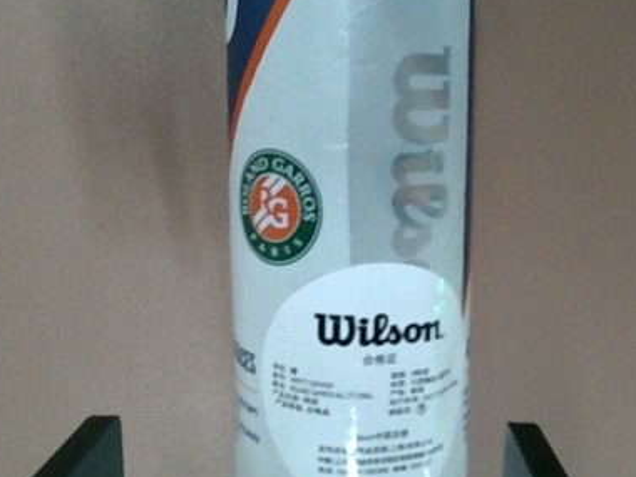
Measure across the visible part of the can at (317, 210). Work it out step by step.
True size ≈ 6.7 cm
Endpoints: (230, 210), (471, 210)
Apparent size = 471 - 230 = 241 px
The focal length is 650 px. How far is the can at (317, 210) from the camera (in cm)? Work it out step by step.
Distance = focal length × true size / apparent size = 650 × 6.7 / 241 = 18.1 cm
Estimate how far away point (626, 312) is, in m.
0.259
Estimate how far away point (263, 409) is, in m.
0.182
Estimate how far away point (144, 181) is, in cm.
23.1
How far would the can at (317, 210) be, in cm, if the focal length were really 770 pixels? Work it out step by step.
Distance = focal length × true size / apparent size = 770 × 6.7 / 241 = 21.4 cm
